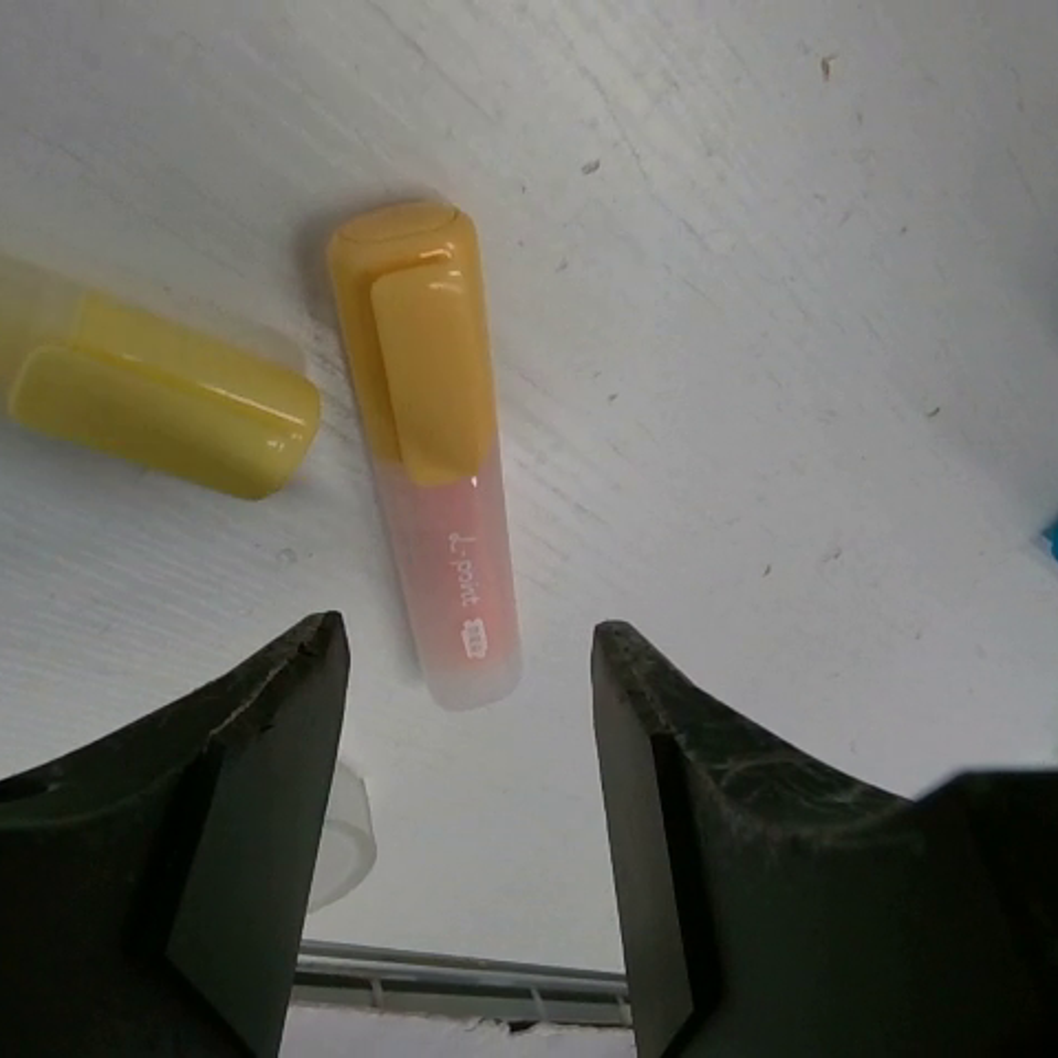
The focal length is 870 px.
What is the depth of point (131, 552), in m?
0.163
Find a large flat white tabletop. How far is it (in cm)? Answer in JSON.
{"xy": [801, 331], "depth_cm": 17.7}
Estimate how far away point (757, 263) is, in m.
0.163
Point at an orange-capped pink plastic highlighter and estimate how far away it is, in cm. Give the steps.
Pixel: (433, 441)
Edges: (370, 467), (498, 443)
Apparent span = sqrt((498 - 370)**2 + (467 - 443)**2) = 130 px
Real span ~ 2.4 cm
Depth = focal length * real span / apparent span = 870 * 2.4 / 130 = 16.1 cm
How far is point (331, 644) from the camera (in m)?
0.140
